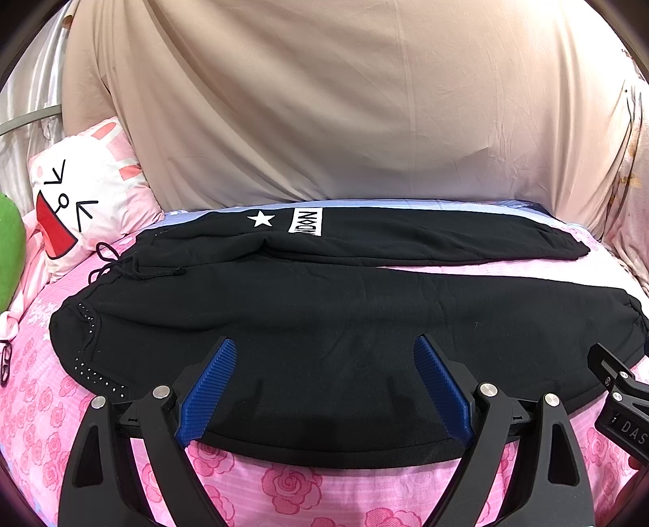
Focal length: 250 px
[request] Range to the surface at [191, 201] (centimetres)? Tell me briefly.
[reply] Roughly 54.8 centimetres.
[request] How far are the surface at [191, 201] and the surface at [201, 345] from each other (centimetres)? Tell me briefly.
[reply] Best guess: 47.8 centimetres.
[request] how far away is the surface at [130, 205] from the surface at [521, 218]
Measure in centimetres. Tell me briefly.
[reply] About 92.8 centimetres.
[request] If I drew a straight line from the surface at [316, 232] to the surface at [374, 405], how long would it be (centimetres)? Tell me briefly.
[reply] Around 30.0 centimetres.
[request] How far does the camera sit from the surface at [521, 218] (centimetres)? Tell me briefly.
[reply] I'd say 41.8 centimetres.
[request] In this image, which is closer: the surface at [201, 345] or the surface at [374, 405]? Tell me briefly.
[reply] It's the surface at [374, 405].
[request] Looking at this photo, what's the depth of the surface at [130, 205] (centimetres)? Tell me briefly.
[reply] I'd estimate 46.8 centimetres.
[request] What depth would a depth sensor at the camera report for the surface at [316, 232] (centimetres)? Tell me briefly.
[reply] 40.8 centimetres.
